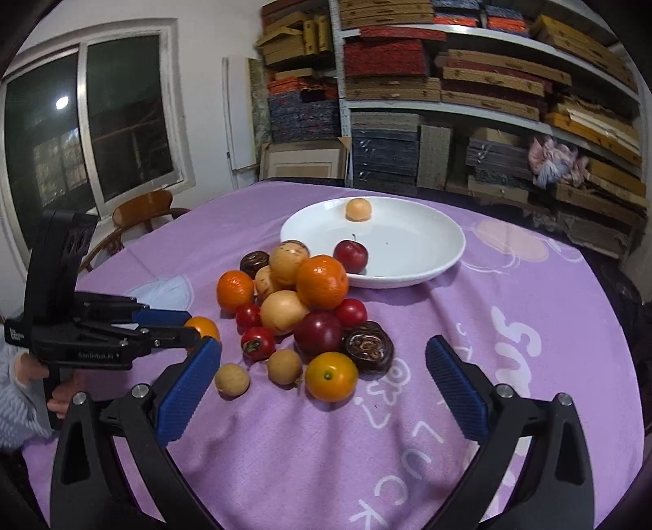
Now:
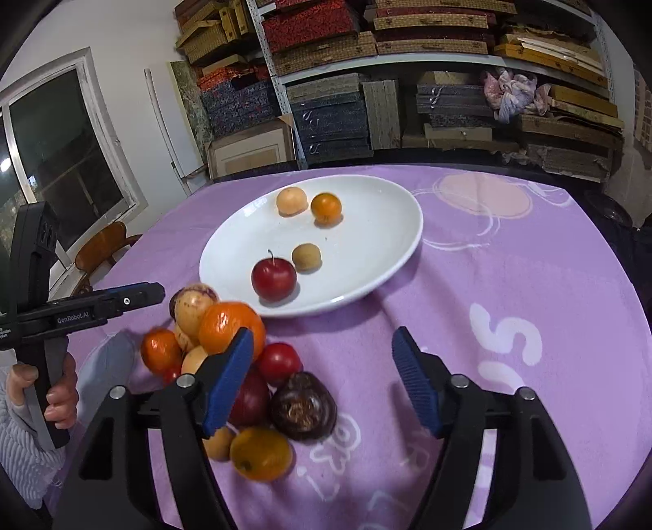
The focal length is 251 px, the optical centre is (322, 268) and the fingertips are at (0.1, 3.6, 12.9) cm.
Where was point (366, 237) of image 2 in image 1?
[419, 249]
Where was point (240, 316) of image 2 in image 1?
[335, 269]
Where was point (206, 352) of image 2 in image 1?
[296, 292]
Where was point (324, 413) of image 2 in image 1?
[387, 352]
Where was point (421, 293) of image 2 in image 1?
[457, 293]
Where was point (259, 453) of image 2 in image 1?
[338, 367]
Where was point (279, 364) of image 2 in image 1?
[352, 314]
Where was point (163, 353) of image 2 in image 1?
[240, 292]
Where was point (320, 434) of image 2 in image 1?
[380, 370]
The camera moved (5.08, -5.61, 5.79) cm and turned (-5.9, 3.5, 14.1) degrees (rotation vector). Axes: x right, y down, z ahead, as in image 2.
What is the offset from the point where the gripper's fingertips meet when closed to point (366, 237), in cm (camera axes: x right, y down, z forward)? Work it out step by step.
Same point in image 1: (419, 249)
Lens distortion: too large to triangulate
Depth by eye ≈ 27.6 cm
Right of the camera ≈ 5.0 cm
Down from the camera ≈ -3.5 cm
From the fingertips = (right, down, depth) − fingertips = (5.0, -3.5, 27.6) − (0.1, 3.6, 12.9) = (4.9, -7.1, 14.7) cm
Between the fingers? no
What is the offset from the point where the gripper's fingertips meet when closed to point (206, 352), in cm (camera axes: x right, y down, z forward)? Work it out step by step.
Same point in image 1: (296, 292)
Lens distortion: too large to triangulate
Depth by eye ≈ 15.6 cm
Right of the camera ≈ -8.1 cm
Down from the camera ≈ 5.9 cm
From the fingertips = (right, down, depth) − fingertips = (-8.1, 5.9, 15.6) − (0.1, 3.6, 12.9) = (-8.2, 2.3, 2.7) cm
Between the fingers? no
